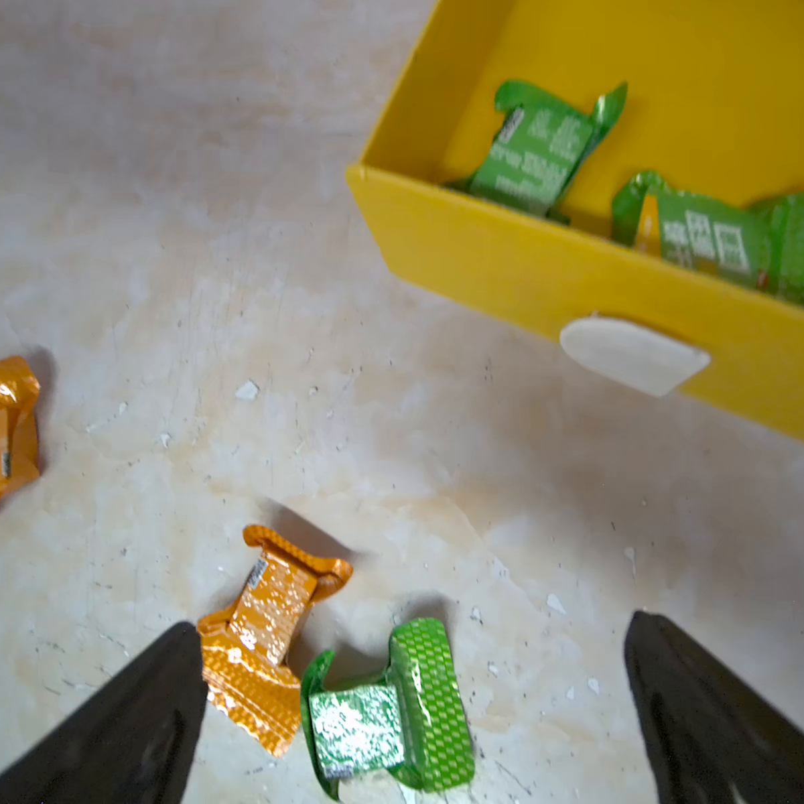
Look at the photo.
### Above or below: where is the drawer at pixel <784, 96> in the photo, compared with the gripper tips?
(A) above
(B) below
A

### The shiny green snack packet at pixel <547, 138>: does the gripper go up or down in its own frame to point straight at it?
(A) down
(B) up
B

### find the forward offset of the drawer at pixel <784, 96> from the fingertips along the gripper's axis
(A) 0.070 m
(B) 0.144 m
B

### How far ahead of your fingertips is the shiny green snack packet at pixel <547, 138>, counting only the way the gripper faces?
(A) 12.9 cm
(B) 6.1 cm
A

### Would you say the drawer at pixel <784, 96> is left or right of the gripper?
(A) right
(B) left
A

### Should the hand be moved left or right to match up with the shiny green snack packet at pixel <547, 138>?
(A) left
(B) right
B

